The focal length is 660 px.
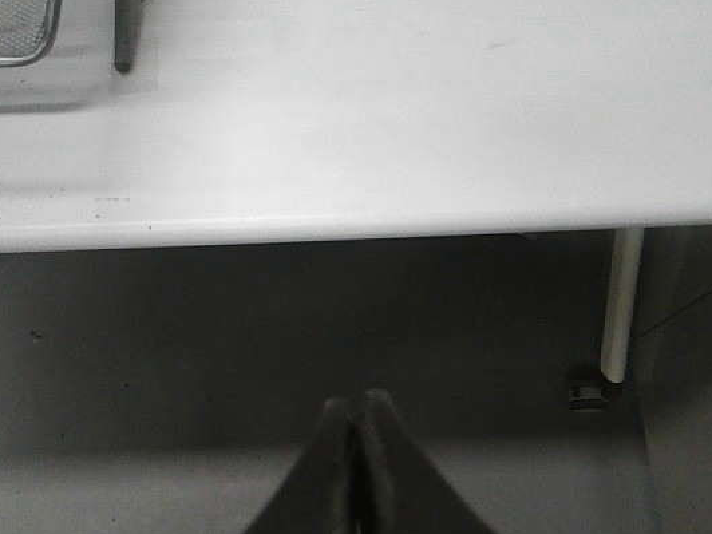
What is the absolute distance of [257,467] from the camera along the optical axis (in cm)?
106.8

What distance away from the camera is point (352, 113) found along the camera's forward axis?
0.417 m

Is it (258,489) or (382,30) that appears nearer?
(382,30)

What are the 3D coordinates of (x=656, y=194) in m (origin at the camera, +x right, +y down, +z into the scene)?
(0.179, -0.043, 0.397)

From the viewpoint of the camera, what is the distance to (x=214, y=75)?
427mm

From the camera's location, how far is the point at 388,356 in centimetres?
111.9

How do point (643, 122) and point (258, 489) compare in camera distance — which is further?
point (258, 489)

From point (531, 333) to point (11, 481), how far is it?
34.99 inches

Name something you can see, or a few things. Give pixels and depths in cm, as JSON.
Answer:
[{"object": "table leg", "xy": [621, 312], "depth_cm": 93.7}]

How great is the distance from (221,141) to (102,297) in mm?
847

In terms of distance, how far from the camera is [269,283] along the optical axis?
116.4cm

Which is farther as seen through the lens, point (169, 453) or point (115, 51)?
point (169, 453)

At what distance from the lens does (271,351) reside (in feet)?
3.702

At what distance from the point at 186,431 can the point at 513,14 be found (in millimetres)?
871

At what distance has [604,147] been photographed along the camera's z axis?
1.338 ft

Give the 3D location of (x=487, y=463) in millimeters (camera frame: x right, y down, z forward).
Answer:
(211, 315, 1061)

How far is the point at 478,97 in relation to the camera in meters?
0.421

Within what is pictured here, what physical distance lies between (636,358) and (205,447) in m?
0.690
